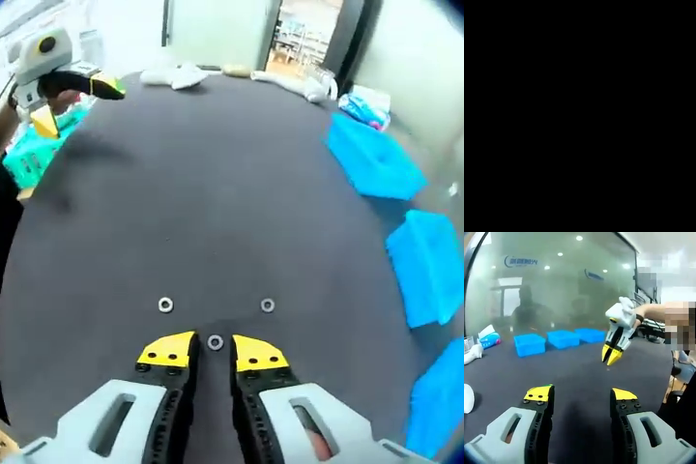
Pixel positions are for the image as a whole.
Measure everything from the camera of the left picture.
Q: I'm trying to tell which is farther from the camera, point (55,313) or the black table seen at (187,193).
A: the black table seen at (187,193)
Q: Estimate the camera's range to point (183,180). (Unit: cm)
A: ~18.2 centimeters
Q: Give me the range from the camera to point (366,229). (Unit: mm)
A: ~194 millimeters
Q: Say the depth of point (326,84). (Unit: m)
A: ~0.415 meters
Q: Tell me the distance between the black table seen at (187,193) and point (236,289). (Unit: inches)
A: ~3.7 inches
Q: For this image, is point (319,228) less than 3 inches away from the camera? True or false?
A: false
